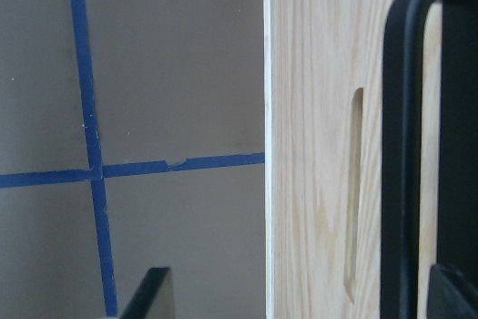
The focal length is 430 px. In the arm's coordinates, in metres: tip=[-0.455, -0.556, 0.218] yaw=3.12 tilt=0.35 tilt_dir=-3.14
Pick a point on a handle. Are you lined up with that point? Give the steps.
Handle: pixel (397, 186)
Spot straight below the gripper: (200, 177)
Offset right in the image ≈ 0.021 m
Offset up in the image ≈ 0.039 m (as if seen from straight overhead; perspective puts the point's pixel below the landing spot)
Image right, in the arm's axes = (cos(yaw), sin(yaw)) = (cos(3.12), sin(3.12)) = (-1.000, 0.022)
Image up, in the arm's axes = (-sin(yaw), cos(yaw)) = (-0.022, -1.000)
Move = offset right × image right + offset up × image up = 0.021 × (-1.000, 0.022) + 0.039 × (-0.022, -1.000) = (-0.022, -0.039) m
Goal = tip + move = (-0.455, -0.556) + (-0.022, -0.039) = (-0.477, -0.595) m
Length of the move = √((-0.022)² + (-0.039)²) = 0.045 m
Lined up (within 0.02 m)? 0.045 ≥ 0.02, so no
